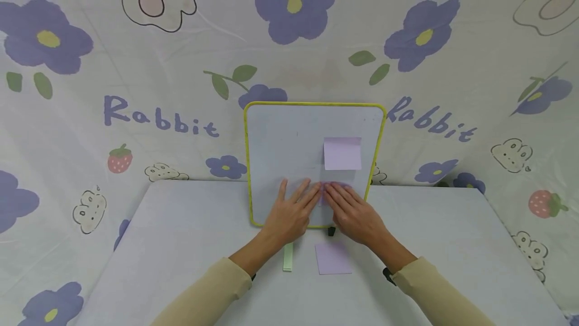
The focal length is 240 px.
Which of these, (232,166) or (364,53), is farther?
(232,166)

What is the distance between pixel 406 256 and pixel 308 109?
1.181ft

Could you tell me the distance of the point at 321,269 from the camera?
1.795ft

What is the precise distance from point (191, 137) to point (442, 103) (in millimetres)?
592

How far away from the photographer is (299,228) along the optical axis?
1.576 ft

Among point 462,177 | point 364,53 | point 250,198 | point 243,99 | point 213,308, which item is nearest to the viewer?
point 213,308

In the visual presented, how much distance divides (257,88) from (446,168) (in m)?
0.581

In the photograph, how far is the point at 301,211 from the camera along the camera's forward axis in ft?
1.608

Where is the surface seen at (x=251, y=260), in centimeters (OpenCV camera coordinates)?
(-5.8, 18.8, 40.7)

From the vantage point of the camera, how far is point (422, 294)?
1.194 feet

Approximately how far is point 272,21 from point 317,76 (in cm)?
13.0

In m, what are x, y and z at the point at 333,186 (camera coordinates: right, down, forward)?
(0.110, 0.062, 0.530)

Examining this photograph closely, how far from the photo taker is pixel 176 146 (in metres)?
0.630

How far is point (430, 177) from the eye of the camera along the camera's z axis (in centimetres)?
70.1

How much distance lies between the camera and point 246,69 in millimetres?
440

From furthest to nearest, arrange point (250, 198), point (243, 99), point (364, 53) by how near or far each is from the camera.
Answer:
1. point (250, 198)
2. point (243, 99)
3. point (364, 53)

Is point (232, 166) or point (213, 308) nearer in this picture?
point (213, 308)

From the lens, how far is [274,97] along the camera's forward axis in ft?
1.587

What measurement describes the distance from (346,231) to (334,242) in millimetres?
127

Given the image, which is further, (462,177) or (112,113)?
(462,177)

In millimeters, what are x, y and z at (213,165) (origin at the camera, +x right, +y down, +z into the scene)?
(-209, 11, 688)

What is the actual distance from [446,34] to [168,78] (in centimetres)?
50.9

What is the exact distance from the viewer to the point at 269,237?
43.5 cm
